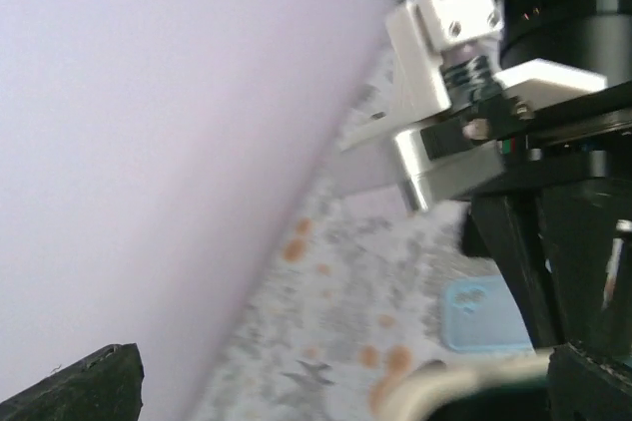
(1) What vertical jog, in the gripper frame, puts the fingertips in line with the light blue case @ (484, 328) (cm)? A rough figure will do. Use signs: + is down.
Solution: 23
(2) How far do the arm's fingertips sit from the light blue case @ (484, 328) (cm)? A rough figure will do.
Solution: 39
